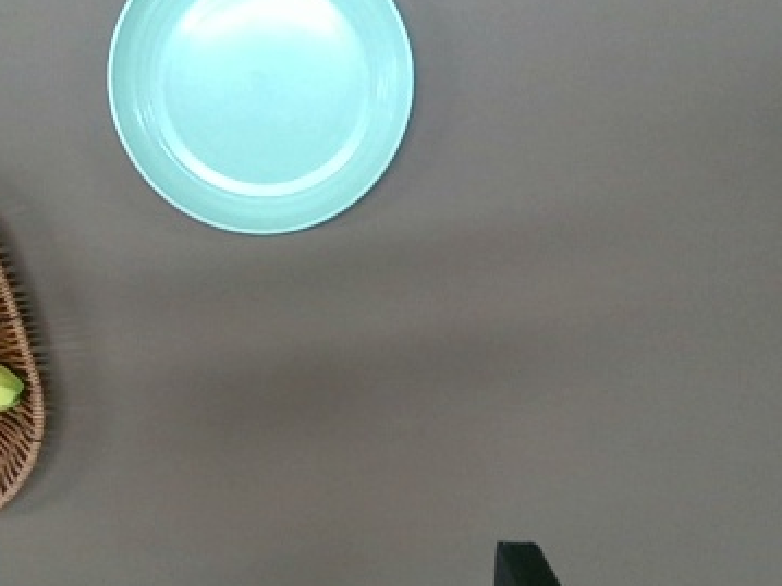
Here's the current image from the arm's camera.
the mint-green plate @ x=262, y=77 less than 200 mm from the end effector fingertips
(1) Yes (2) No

2

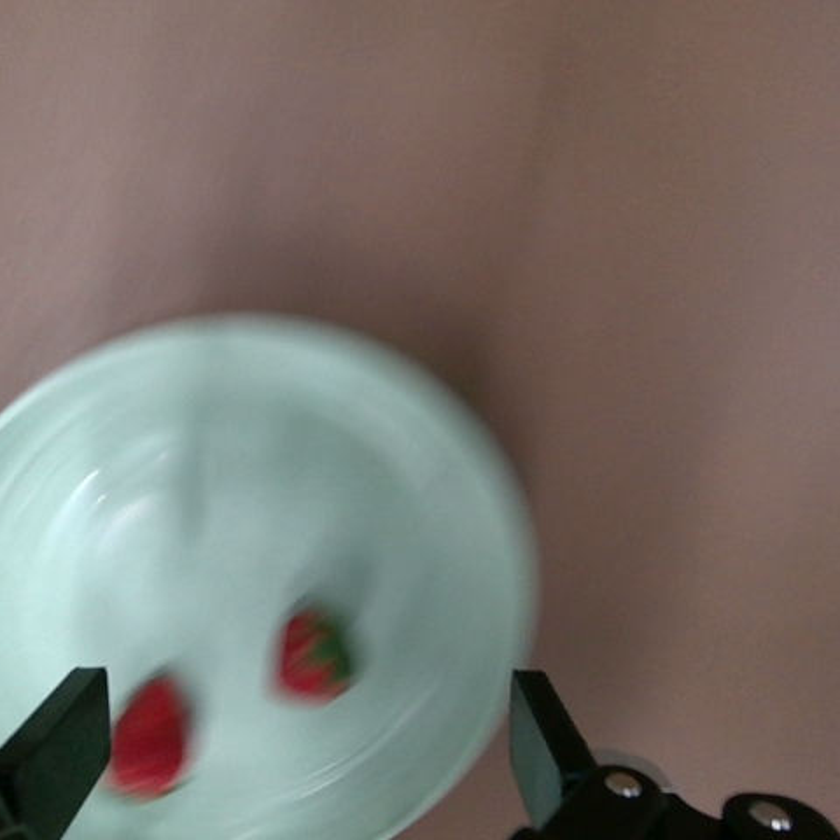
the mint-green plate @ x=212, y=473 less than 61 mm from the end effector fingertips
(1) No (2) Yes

1

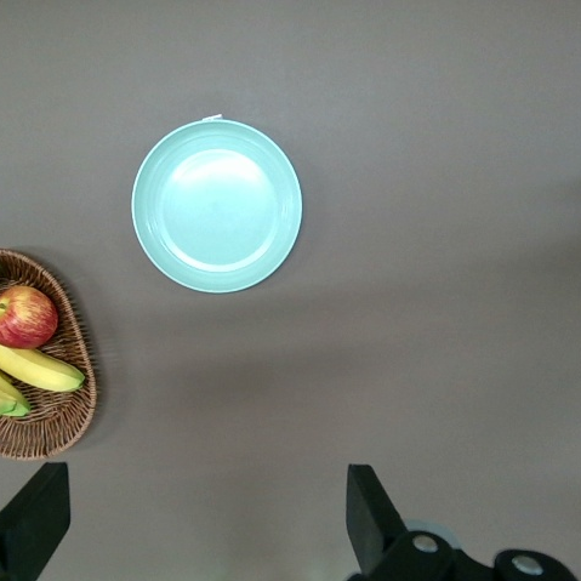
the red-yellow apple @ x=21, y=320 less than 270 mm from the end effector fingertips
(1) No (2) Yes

1

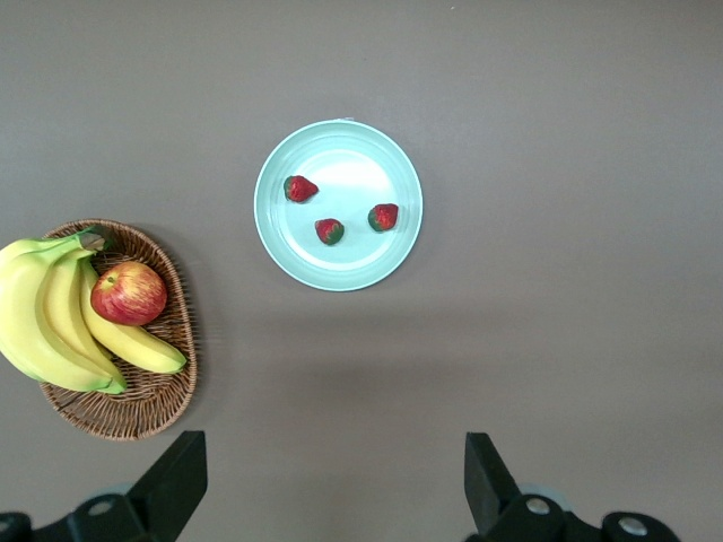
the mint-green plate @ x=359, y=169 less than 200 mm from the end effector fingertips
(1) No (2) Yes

1

